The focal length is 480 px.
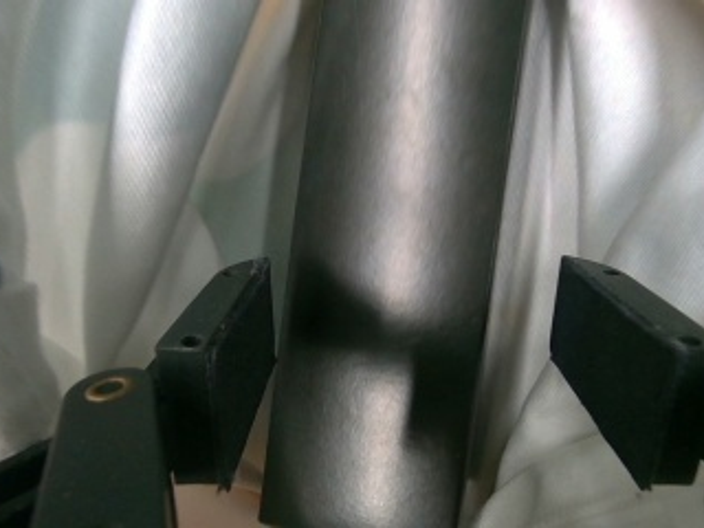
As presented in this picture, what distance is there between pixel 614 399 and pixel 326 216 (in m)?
0.061

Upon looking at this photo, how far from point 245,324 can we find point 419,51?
59 mm

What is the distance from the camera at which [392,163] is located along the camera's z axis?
0.090 metres

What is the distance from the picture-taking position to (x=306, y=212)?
0.096m

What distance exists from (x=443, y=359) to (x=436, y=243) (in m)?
0.022

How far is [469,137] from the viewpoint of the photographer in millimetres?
89

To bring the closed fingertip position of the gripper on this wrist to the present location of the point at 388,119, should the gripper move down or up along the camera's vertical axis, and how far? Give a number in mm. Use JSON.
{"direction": "up", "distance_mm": 34}

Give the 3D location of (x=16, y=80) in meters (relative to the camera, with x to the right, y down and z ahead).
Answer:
(-0.071, -0.039, 0.101)

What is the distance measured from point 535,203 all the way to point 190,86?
107 mm

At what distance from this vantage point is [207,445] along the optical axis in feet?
0.230

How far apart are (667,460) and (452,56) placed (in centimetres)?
7.6

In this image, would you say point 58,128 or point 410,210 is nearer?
point 410,210

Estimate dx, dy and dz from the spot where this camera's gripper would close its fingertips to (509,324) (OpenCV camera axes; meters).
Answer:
(0.038, 0.013, 0.041)

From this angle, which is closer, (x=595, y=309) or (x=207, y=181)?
(x=595, y=309)

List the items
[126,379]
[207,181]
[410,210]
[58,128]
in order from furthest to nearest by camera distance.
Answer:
[207,181] > [58,128] > [410,210] > [126,379]

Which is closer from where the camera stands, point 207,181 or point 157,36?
point 157,36

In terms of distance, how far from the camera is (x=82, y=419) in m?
0.058

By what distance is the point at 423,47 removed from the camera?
0.088m

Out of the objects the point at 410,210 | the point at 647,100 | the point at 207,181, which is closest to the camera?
the point at 410,210

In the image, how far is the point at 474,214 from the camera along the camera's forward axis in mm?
90

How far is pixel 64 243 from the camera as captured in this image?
0.368 ft

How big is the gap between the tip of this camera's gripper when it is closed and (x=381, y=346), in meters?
0.024

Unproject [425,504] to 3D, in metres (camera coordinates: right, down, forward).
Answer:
(0.014, 0.047, 0.093)

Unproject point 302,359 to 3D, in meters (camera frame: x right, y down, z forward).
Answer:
(-0.010, 0.019, 0.095)

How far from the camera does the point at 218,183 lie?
172mm

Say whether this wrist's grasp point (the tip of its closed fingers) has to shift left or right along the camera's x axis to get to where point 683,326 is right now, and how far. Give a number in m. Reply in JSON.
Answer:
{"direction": "right", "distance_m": 0.036}

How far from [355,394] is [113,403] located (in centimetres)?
4.5
